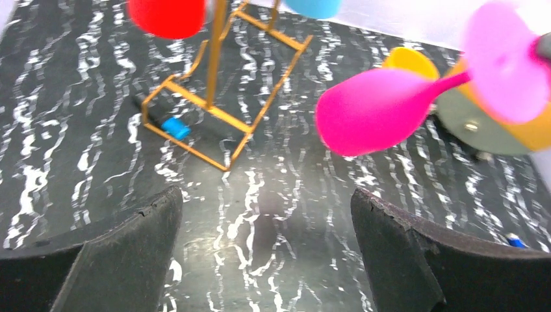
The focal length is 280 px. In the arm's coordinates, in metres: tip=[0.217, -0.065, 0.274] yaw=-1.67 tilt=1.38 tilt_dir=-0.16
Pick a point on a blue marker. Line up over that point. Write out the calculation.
Blue marker: at (171, 123)
Spot straight below the gripper: (209, 261)
Error right in the image ≈ -0.081 m
Error up in the image ≈ 0.194 m
Image right, in the arm's axes = (cos(yaw), sin(yaw)) = (cos(-1.67), sin(-1.67)) = (-0.099, -0.995)
Image up, in the arm's axes = (-sin(yaw), cos(yaw)) = (0.995, -0.099)
Move = error right × image right + error up × image up = -0.081 × (-0.099, -0.995) + 0.194 × (0.995, -0.099) = (0.201, 0.061) m
Target = tip + move = (0.217, -0.065) + (0.201, 0.061) = (0.418, -0.004) m
Length of the move = √(0.201² + 0.061²) = 0.210 m
Already lined up (within 0.02 m)? 0.210 ≥ 0.02, so no
